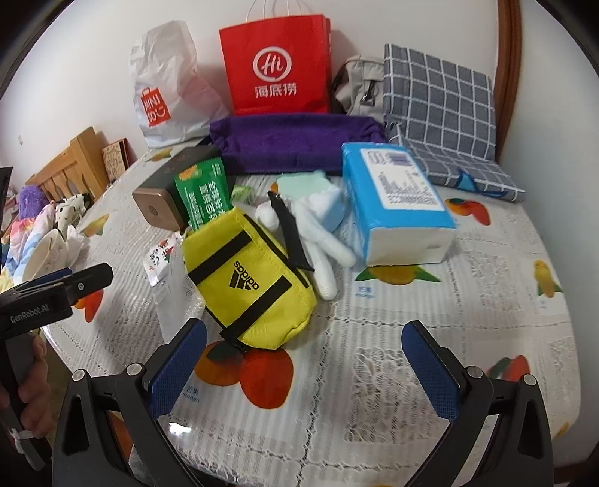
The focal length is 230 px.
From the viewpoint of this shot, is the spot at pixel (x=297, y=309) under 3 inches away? no
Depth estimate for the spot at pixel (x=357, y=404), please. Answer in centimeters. roughly 14.2 centimeters
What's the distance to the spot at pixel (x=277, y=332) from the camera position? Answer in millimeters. roughly 162 millimeters
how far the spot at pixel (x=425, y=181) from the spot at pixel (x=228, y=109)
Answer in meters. roughly 0.528 meters
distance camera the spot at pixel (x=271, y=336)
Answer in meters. roughly 0.161 meters
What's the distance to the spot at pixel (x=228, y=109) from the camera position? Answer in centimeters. roughly 49.5 centimeters
